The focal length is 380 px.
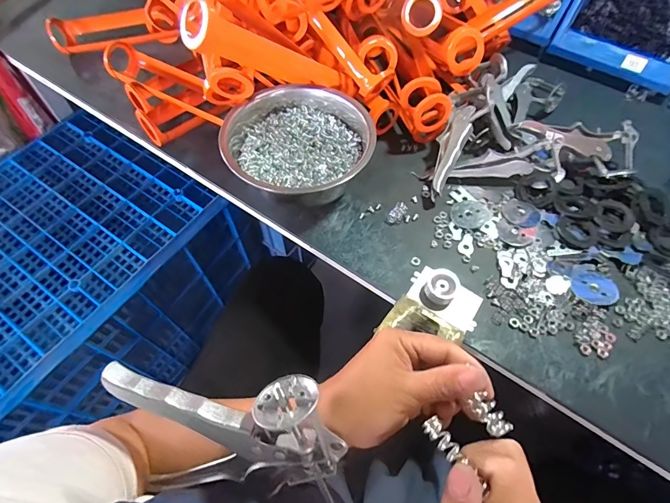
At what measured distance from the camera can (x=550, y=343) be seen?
40.6 cm

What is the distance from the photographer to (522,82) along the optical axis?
1.947 feet

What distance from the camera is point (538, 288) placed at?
0.435 m

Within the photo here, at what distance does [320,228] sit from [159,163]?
49.0 cm

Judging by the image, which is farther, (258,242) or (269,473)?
(258,242)

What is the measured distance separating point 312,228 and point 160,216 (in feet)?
1.286

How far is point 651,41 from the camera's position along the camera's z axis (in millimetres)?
669

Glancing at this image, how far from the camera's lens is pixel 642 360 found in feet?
1.302

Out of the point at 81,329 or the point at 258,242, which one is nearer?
the point at 81,329

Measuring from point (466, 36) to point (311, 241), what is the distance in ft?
1.126

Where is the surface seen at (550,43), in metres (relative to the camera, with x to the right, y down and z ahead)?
(0.364, -0.351, 0.639)

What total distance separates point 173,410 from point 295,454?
3.52 inches

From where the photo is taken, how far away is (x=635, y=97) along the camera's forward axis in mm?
619

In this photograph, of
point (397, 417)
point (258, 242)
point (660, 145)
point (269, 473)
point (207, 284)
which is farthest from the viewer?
point (258, 242)

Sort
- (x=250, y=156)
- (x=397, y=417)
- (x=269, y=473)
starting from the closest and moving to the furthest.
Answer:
(x=397, y=417)
(x=269, y=473)
(x=250, y=156)

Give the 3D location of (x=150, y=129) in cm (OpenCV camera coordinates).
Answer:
(-25.4, -16.8, 51.9)

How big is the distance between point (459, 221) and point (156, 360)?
0.688 meters

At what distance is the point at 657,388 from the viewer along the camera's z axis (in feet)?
1.255

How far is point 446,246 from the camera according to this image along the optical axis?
46.6 centimetres

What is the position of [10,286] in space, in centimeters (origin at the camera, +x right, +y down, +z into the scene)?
(-56.4, 6.0, 65.7)

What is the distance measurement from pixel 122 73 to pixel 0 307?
0.443 metres

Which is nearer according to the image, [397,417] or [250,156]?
[397,417]

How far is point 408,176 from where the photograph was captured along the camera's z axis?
0.525m
